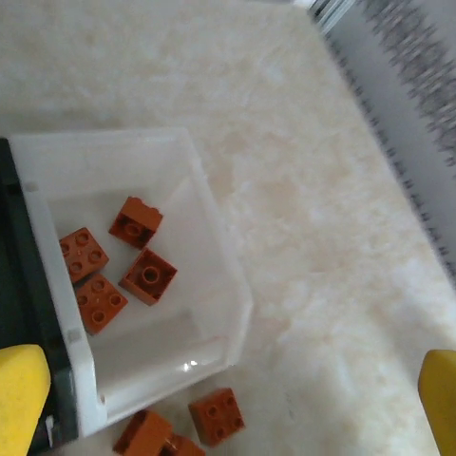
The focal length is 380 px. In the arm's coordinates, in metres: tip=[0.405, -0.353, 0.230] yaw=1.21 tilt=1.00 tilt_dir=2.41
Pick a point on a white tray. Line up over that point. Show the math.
White tray: pixel (148, 370)
Spot straight below the gripper: (99, 390)
Offset right in the image ≈ 0.032 m
Offset up in the image ≈ 0.013 m
Image right, in the arm's axes = (cos(yaw), sin(yaw)) = (cos(1.21), sin(1.21)) = (0.353, 0.936)
Image up, in the arm's axes = (-sin(yaw), cos(yaw)) = (-0.936, 0.353)
Move = offset right · image right + offset up · image up = 0.032 · (0.353, 0.936) + 0.013 · (-0.936, 0.353) = (-0.001, 0.035) m
Goal = tip + move = (0.405, -0.353) + (-0.001, 0.035) = (0.404, -0.318) m
Length of the move = √((-0.001)² + 0.035²) = 0.035 m
Lined up already (within 0.02 m)? 0.035 ≥ 0.02, so no
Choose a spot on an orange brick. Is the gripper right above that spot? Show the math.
Orange brick: pixel (100, 301)
Spot straight below the gripper: (99, 390)
Offset right in the image ≈ -0.002 m
Offset up in the image ≈ 0.059 m
Image right, in the arm's axes = (cos(yaw), sin(yaw)) = (cos(1.21), sin(1.21)) = (0.353, 0.936)
Image up, in the arm's axes = (-sin(yaw), cos(yaw)) = (-0.936, 0.353)
Move = offset right · image right + offset up · image up = -0.002 · (0.353, 0.936) + 0.059 · (-0.936, 0.353) = (-0.056, 0.019) m
Goal = tip + move = (0.405, -0.353) + (-0.056, 0.019) = (0.349, -0.334) m
Length of the move = √((-0.056)² + 0.019²) = 0.059 m
Lined up (within 0.02 m)? 0.059 ≥ 0.02, so no
